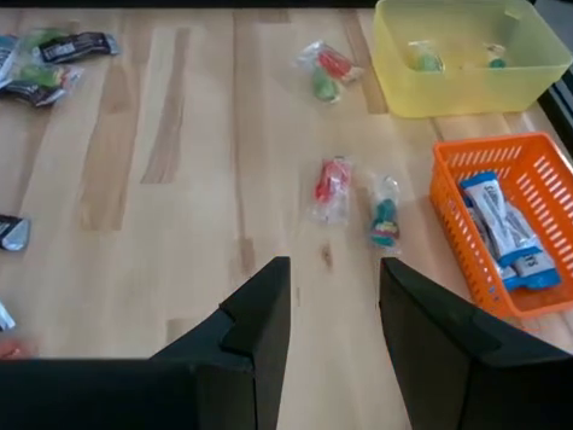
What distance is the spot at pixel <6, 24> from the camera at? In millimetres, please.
484 mm
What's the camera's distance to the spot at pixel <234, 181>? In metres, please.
0.37 m
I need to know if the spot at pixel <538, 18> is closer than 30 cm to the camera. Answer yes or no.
no
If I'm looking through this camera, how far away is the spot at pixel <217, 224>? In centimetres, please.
34 cm
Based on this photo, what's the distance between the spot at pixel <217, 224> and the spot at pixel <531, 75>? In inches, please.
13 in
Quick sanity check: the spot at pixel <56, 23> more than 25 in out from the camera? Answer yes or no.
no
